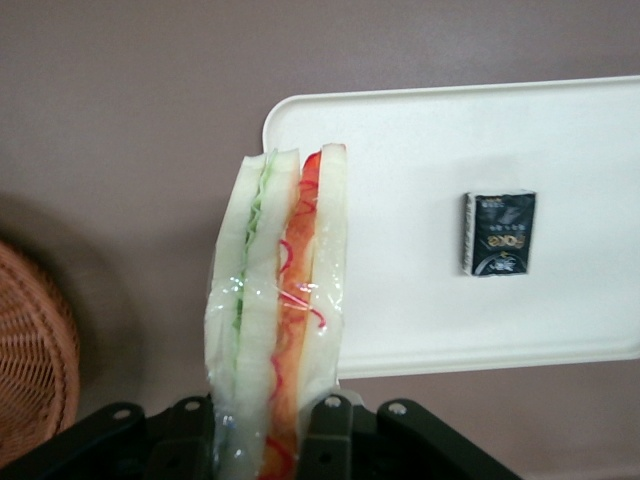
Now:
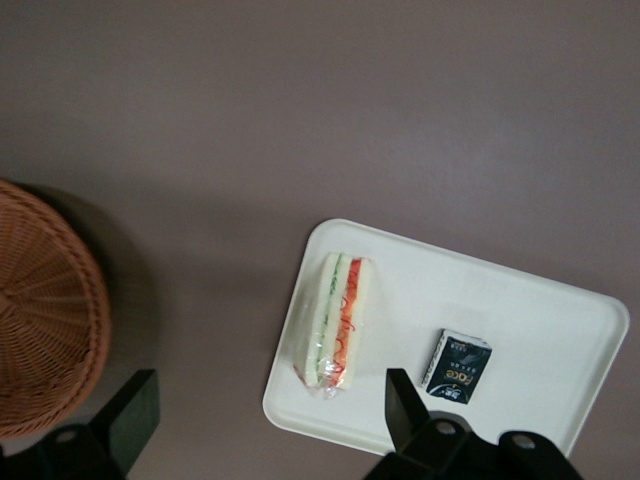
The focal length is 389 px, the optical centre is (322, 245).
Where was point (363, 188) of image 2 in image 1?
[305, 49]
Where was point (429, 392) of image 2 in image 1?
[476, 274]
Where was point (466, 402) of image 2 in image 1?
[525, 271]
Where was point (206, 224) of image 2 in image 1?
[137, 167]
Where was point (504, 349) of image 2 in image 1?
[552, 188]
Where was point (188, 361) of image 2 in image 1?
[183, 339]
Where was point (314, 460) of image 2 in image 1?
[370, 402]
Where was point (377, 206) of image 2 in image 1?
[331, 66]
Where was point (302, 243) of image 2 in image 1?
[258, 148]
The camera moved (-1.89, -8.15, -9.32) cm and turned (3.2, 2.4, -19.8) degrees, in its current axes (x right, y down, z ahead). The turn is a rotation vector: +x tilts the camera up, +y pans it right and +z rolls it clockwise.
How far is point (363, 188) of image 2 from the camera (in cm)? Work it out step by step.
In image 1: (305, 49)
Lens distortion: small
Corrected for the turn = (305, 49) rotated by (-3.2, -2.4, 19.8) degrees = (352, 78)
Shift in y = 78 - 188 = -110 px
Pixels from centre = 78 - 245 = -167 px
Depth = (focal length × move down - pixels from centre × move ahead) / shift = (389 × (-8.15) - (-167) × (-9.32)) / (-110) = (-3170.35 - 1556.44) / (-110) = -4726.79 / (-110) = 43.0 cm
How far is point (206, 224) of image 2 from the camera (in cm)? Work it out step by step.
In image 1: (137, 167)
Lens distortion: small
Corrected for the turn = (137, 167) rotated by (-3.2, -2.4, 19.8) degrees = (154, 127)
Shift in y = 127 - 224 = -97 px
Pixels from centre = 127 - 245 = -118 px
Depth = (focal length × move down - pixels from centre × move ahead) / shift = (389 × (-8.15) - (-118) × (-9.32)) / (-97) = (-3170.35 - 1099.76) / (-97) = -4270.11 / (-97) = 44.0 cm
